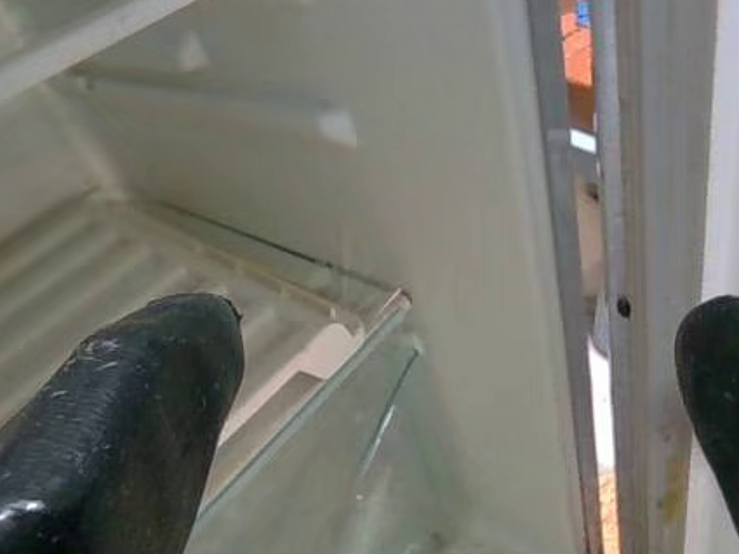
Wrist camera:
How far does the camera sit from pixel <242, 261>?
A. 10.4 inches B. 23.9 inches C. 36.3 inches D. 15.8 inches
D
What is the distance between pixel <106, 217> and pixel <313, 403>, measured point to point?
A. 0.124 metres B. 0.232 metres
B
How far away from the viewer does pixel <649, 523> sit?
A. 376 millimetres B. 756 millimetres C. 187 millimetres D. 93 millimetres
A
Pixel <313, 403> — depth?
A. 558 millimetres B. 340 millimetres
B
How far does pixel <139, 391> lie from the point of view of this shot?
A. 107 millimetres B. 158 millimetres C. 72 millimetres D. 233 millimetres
C
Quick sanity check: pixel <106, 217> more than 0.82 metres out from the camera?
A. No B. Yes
A
